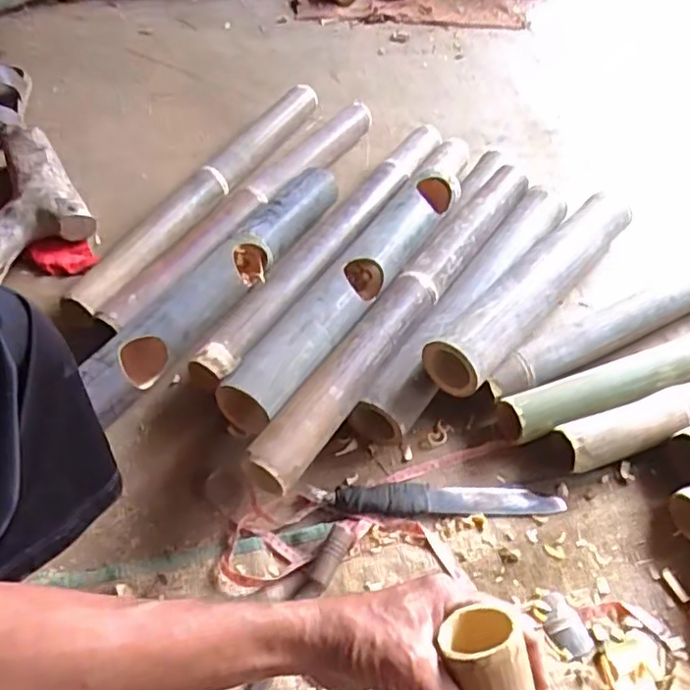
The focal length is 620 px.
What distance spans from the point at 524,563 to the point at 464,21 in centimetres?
110.2

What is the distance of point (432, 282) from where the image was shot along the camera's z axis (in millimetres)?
760

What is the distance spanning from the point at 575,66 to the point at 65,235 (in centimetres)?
103.3

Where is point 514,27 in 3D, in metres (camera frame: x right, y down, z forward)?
(0.354, -0.660, 1.271)

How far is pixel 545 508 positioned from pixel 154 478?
43.8 centimetres

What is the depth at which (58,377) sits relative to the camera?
468 mm

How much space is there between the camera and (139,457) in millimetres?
733

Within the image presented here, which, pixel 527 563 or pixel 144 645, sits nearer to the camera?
pixel 144 645

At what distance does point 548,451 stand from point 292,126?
700 millimetres

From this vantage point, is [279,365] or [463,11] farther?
[463,11]

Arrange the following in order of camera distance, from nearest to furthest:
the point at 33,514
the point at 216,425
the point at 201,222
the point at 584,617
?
1. the point at 33,514
2. the point at 584,617
3. the point at 216,425
4. the point at 201,222

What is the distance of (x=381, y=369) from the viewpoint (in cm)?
71.6

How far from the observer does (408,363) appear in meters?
0.74

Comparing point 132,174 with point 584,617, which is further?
point 132,174

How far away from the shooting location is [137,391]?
2.481 ft

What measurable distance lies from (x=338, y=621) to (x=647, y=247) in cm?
84.4

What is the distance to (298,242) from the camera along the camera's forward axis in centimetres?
94.0

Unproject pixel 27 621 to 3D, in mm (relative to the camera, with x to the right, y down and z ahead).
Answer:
(-166, 145, 337)

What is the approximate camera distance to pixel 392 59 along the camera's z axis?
3.955ft

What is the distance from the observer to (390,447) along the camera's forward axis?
0.74 m

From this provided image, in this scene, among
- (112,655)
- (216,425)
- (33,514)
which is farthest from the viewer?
(216,425)

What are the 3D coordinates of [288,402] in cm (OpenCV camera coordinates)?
(-5.9, 6.1, 65.7)

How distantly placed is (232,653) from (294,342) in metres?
0.36
